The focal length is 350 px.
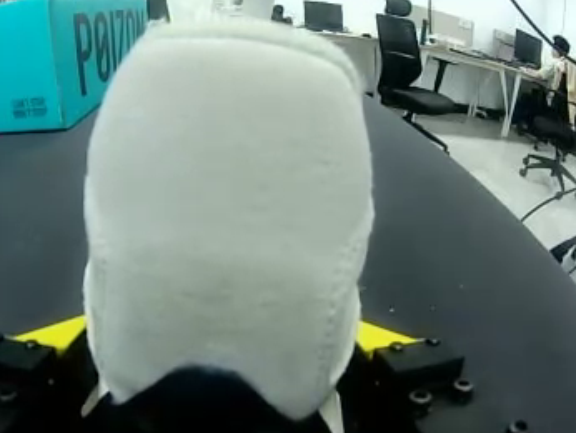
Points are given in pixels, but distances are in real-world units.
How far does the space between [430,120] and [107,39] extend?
3273mm

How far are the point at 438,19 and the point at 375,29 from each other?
73.3 cm

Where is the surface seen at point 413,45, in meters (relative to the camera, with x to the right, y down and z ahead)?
(1.007, -1.235, 2.305)

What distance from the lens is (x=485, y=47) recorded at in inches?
124.77

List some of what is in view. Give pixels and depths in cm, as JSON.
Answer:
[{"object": "shoebox", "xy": [12, 62], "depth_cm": 26.4}]

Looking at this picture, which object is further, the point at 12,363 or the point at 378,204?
the point at 378,204

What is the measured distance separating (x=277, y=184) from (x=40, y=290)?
0.155 metres

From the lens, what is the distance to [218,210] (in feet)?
0.182

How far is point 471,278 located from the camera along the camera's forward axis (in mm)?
192

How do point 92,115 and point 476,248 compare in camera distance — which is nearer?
point 476,248

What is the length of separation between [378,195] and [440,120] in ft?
11.239

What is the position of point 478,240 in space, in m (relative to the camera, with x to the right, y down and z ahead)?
(0.140, 0.019, 0.228)

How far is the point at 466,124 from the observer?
3.307 metres

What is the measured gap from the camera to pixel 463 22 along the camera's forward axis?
9.698ft

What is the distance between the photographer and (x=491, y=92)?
11.267ft

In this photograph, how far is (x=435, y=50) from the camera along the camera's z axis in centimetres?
267.3

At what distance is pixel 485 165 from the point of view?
239.5 cm

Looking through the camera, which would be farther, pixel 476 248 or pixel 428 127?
pixel 428 127
